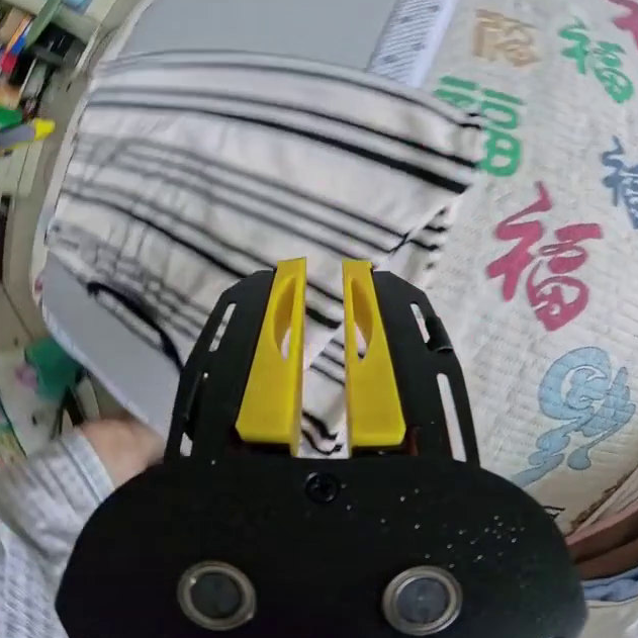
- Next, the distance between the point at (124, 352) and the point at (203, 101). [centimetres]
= 31.0
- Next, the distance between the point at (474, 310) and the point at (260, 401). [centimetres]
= 21.2
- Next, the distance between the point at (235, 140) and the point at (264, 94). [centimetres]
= 5.4
